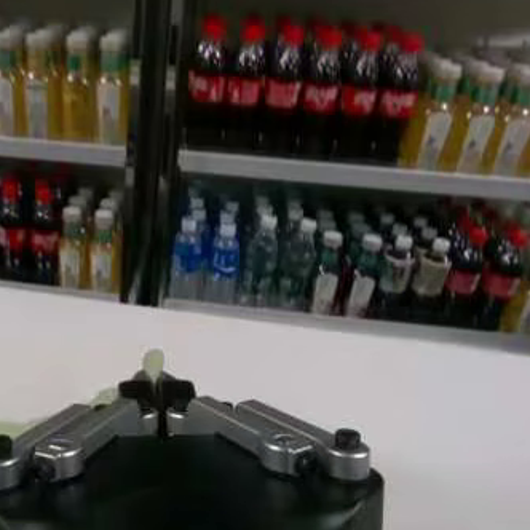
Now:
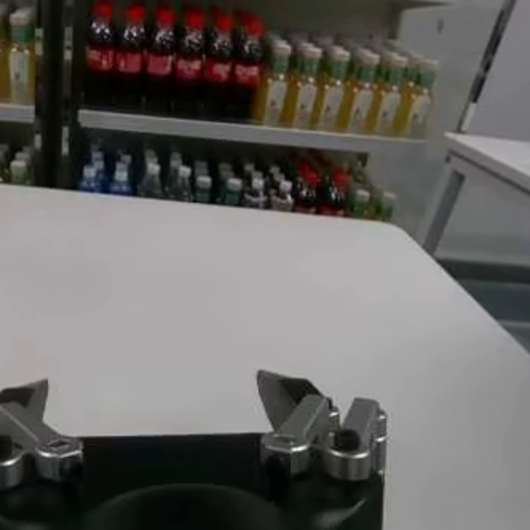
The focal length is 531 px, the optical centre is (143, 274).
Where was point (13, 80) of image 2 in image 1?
[101, 116]
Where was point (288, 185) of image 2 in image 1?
[444, 245]
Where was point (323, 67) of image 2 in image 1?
[503, 93]
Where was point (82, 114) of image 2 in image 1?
[182, 155]
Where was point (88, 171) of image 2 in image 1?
[187, 224]
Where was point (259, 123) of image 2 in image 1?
[410, 166]
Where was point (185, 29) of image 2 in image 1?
[314, 49]
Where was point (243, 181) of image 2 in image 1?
[383, 237]
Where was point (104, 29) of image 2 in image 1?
[214, 52]
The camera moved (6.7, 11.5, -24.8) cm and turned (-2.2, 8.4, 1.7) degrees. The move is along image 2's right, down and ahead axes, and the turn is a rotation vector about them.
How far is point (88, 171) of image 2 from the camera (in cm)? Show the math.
Same point in image 1: (187, 224)
Lens distortion: small
Corrected for the turn = (187, 224) rotated by (2.2, -8.4, -1.7) degrees = (107, 203)
Parallax in y = 203 - 171 = 32 px
Pixels from centre = 203 - 274 = -71 px
Depth = (focal length × move down - pixels from centre × move ahead) / parallax = (531 × 11.5 - (-71) × (-24.8)) / 32 = (6106.5 - 1760.8) / 32 = 4345.7 / 32 = 135.8 cm
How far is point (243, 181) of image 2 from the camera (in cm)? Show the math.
Same point in image 1: (383, 237)
Lens distortion: small
Corrected for the turn = (383, 237) rotated by (2.2, -8.4, -1.7) degrees = (294, 213)
Parallax in x = 294 - 243 = 51 px
Pixels from centre = 294 - 143 = 151 px
Depth = (focal length × move right - pixels from centre × move ahead) / parallax = (531 × 6.7 - 151 × (-24.8)) / 51 = (3557.7 - (-3744.8)) / 51 = 7302.5 / 51 = 143.2 cm
